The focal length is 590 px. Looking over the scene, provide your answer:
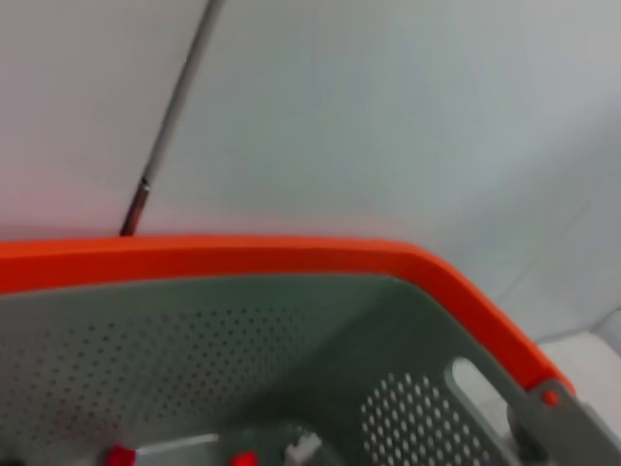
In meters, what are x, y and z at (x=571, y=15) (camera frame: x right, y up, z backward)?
(0.148, 0.123, -0.331)

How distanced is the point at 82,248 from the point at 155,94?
0.075 metres

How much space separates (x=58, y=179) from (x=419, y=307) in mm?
249

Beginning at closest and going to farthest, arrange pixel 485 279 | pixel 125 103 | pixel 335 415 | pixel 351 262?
pixel 125 103 < pixel 351 262 < pixel 335 415 < pixel 485 279

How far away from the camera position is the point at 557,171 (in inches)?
17.93

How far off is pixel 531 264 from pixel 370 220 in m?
0.255

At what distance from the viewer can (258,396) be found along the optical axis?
43.1 centimetres

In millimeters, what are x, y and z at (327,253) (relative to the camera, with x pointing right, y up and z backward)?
(14, -10, -352)

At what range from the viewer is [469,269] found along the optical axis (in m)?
0.493

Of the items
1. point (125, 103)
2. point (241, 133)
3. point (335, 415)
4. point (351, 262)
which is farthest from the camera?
point (335, 415)

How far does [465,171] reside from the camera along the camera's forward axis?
38.8 cm

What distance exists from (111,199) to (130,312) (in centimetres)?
6.6

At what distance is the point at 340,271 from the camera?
0.369 m

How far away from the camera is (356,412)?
1.468 ft

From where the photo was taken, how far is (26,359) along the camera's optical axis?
0.944ft

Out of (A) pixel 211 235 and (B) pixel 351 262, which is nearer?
(A) pixel 211 235

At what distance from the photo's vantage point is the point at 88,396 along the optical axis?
13.17 inches

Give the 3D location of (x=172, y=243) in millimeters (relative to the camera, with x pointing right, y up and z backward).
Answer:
(-64, -3, -288)

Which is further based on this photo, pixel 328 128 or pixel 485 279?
pixel 485 279

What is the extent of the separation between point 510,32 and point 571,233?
297 mm

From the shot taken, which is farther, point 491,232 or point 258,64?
point 491,232

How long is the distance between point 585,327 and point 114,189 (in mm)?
737

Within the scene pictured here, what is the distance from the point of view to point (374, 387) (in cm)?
43.5
